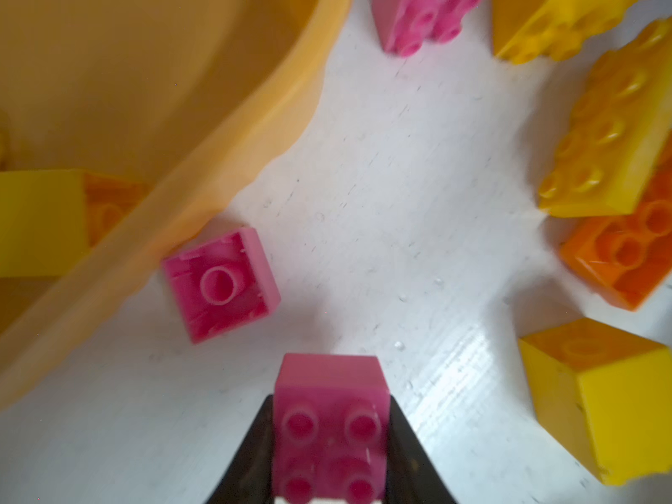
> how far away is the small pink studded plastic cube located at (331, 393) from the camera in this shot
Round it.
about 8 cm
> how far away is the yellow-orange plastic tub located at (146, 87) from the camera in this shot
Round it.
about 11 cm
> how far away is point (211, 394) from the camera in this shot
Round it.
about 13 cm
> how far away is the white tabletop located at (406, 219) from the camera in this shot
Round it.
about 12 cm
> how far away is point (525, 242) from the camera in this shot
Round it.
about 12 cm
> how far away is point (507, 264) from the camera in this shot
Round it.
about 13 cm
